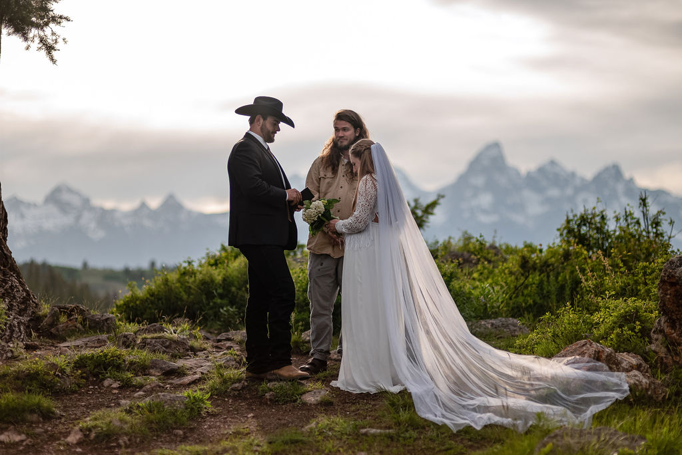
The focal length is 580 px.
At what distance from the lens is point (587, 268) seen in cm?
876

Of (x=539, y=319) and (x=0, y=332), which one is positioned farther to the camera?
(x=539, y=319)

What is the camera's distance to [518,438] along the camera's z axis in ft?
13.4

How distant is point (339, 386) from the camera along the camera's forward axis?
5.71m

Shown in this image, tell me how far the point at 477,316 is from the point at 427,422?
191 inches

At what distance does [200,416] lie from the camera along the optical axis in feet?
17.2

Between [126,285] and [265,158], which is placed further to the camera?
[126,285]

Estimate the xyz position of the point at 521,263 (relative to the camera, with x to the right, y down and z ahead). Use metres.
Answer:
(3.27, 0.65, 10.60)

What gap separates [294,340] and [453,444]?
13.0 ft

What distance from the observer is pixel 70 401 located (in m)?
5.65

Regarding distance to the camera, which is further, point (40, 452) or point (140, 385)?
point (140, 385)

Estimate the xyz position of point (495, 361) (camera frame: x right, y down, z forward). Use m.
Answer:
(1.43, 1.24, 5.39)

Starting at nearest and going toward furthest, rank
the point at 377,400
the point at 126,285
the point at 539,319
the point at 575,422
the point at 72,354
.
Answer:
the point at 575,422, the point at 377,400, the point at 72,354, the point at 539,319, the point at 126,285

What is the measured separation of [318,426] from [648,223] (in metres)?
6.99

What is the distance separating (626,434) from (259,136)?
419 cm

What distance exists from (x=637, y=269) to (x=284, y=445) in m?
5.57

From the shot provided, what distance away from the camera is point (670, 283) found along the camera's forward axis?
5637 mm

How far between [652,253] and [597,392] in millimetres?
4930

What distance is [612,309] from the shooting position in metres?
6.69

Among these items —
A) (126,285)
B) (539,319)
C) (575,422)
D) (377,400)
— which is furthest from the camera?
(126,285)

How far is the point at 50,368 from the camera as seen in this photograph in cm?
596

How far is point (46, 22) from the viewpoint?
7.88m

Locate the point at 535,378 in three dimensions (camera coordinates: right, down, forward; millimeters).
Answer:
(1666, 1294, 5008)
